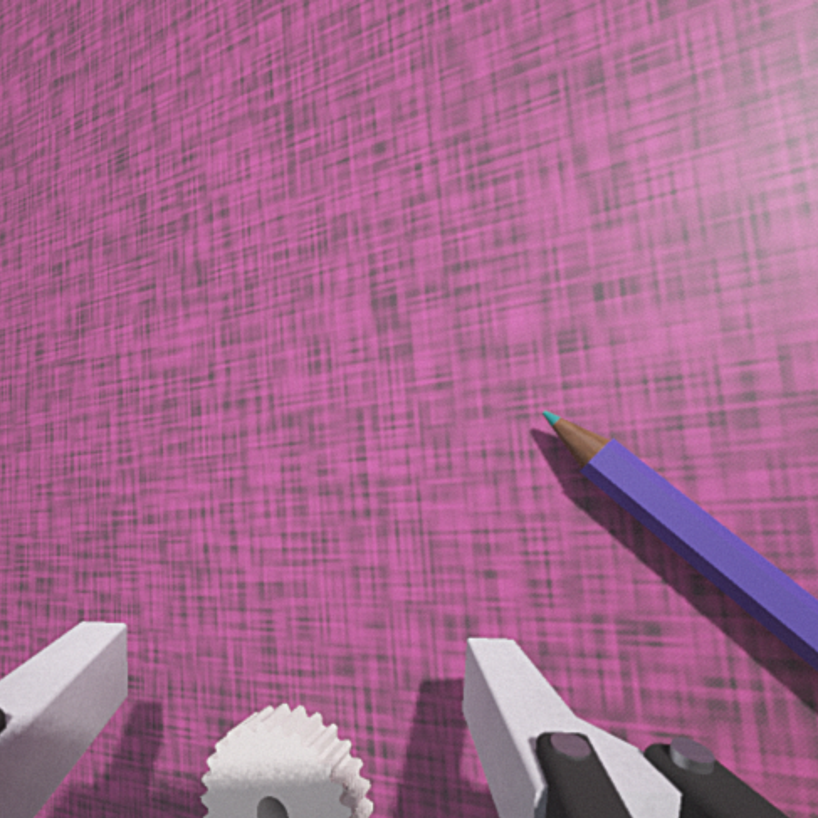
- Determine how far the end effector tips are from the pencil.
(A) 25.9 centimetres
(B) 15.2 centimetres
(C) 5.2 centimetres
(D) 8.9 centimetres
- (D)
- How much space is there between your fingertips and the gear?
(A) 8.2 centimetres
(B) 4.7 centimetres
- (B)
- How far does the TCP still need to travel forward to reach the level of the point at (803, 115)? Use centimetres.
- 1.8 centimetres.
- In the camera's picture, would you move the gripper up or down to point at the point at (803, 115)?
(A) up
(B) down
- (A)
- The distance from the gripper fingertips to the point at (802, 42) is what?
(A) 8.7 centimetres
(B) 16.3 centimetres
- (B)
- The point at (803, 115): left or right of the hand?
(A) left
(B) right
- (B)
